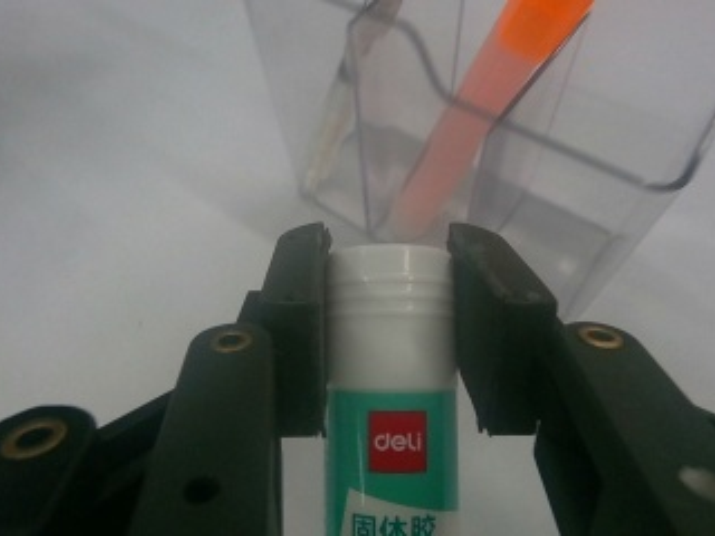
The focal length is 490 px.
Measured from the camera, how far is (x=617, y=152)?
217mm

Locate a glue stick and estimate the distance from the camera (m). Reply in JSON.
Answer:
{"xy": [392, 369], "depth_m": 0.088}

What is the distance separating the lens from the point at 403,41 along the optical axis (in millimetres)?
112

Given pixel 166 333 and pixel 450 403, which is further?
pixel 166 333

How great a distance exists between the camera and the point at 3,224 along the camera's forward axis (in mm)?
219

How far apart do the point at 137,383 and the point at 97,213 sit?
0.088 m

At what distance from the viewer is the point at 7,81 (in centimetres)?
27.3

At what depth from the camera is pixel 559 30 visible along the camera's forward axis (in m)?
0.126

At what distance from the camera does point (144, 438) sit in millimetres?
68

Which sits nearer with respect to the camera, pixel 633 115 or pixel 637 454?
pixel 637 454

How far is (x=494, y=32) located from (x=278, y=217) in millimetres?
114

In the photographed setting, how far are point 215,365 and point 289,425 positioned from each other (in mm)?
20

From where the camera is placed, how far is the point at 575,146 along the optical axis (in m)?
0.221

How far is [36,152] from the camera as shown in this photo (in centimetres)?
24.2

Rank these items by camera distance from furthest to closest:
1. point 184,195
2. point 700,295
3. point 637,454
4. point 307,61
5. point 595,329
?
point 184,195 → point 700,295 → point 307,61 → point 595,329 → point 637,454

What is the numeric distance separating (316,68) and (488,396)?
104 mm

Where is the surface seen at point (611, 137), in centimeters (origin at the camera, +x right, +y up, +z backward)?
(11.6, 6.0, -22.3)

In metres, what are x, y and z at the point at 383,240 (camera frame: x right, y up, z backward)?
(0.010, 0.011, -0.198)
